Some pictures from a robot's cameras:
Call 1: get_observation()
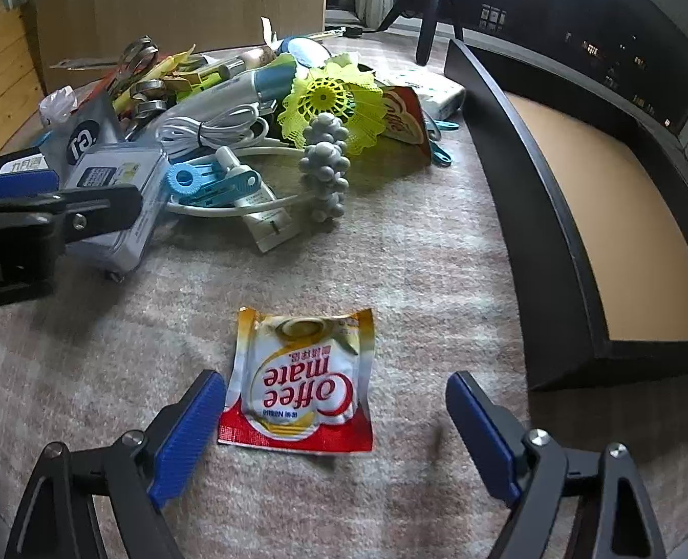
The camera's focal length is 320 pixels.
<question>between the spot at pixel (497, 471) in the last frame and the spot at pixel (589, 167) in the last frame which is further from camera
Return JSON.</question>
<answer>{"answer": "spot at pixel (589, 167) in the last frame"}</answer>
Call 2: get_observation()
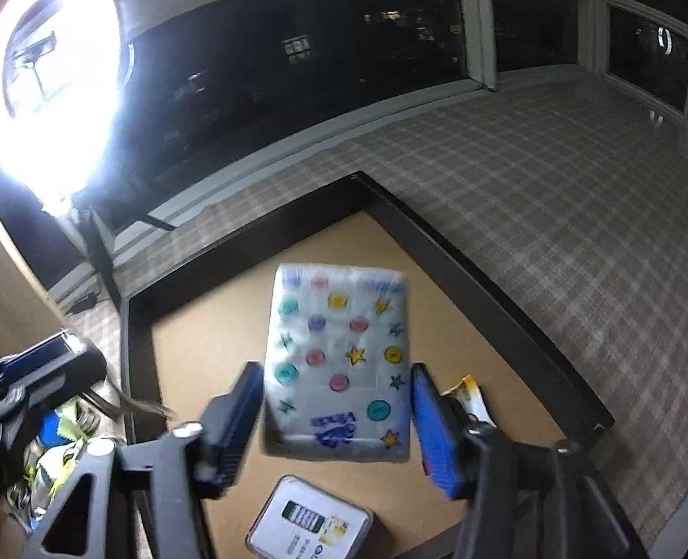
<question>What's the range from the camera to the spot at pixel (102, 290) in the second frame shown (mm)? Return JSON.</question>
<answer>{"answer_mm": 404}</answer>
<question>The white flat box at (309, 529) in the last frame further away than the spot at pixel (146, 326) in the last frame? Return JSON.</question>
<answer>{"answer": false}</answer>
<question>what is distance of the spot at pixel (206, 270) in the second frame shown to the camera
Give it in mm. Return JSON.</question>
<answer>{"answer_mm": 331}</answer>
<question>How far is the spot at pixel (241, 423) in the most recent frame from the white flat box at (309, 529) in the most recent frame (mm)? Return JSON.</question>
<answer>{"answer_mm": 140}</answer>
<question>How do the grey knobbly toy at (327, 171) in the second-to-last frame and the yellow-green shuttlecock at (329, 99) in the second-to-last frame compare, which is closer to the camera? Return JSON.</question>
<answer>{"answer": "grey knobbly toy"}</answer>
